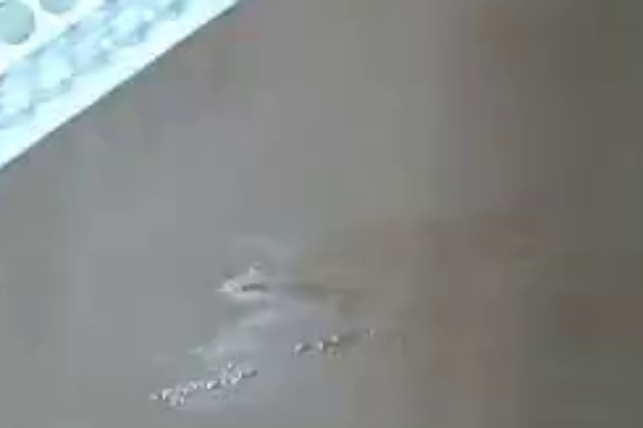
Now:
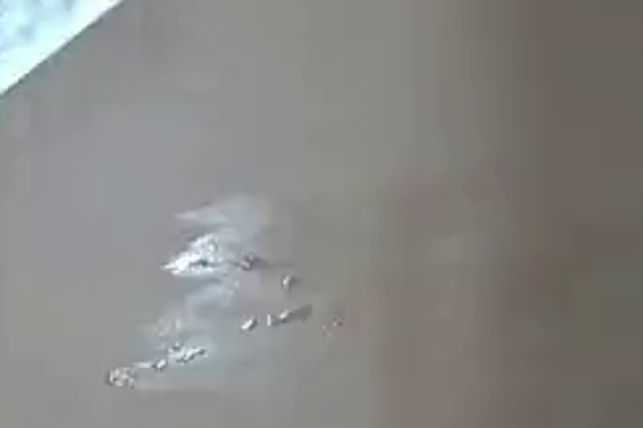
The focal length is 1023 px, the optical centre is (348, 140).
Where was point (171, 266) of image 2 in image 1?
[225, 289]
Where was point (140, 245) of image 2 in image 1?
[195, 268]
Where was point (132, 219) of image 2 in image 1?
[192, 241]
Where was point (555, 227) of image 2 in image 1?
[596, 261]
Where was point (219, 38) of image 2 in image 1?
[282, 70]
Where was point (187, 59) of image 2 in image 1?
[251, 89]
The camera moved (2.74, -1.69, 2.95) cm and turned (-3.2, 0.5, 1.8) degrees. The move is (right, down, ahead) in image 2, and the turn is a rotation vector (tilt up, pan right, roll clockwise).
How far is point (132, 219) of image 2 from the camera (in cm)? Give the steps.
In image 1: (192, 241)
Lens distortion: small
Without the rotation = (192, 241) rotated by (3.2, -0.5, -1.8) degrees = (186, 189)
Parallax in x = 186 - 132 = 54 px
Pixels from centre = 186 - 348 = -162 px
Depth = (focal length * move right - pixels from centre * move ahead) / parallax = (1023 * 2.74 - (-162) * 2.95) / 54 = (2803.02 - (-477.9)) / 54 = 3280.92 / 54 = 60.8 cm
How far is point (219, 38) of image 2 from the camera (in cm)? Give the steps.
In image 1: (282, 70)
Lens distortion: small
Without the rotation = (282, 70) rotated by (3.2, -0.5, -1.8) degrees = (270, 15)
Parallax in x = 270 - 219 = 51 px
Pixels from centre = 270 - 348 = -78 px
Depth = (focal length * move right - pixels from centre * move ahead) / parallax = (1023 * 2.74 - (-78) * 2.95) / 51 = (2803.02 - (-230.1)) / 51 = 3033.12 / 51 = 59.5 cm
